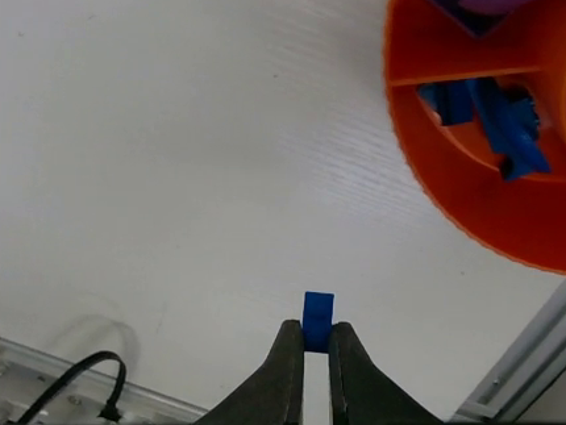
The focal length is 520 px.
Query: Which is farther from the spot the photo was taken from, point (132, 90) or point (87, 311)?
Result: Point (87, 311), by depth.
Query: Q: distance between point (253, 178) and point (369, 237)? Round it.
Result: Roughly 3 in.
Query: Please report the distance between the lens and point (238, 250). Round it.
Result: I'd estimate 12 in.
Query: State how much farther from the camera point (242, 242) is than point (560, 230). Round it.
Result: That's about 5 in.
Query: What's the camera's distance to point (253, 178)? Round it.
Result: That's 11 in.
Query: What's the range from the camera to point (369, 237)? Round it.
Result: 11 in, roughly.
